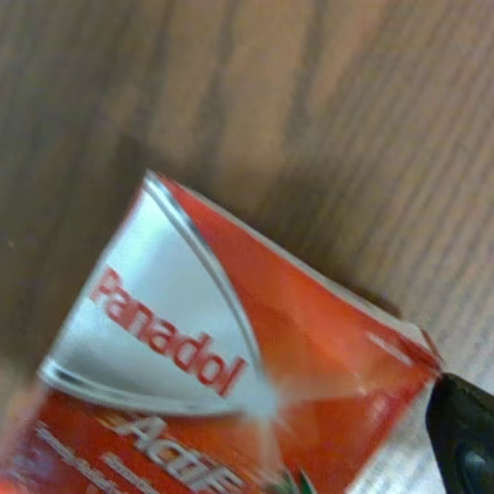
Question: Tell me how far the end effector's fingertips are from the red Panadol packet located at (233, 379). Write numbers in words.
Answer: one centimetre

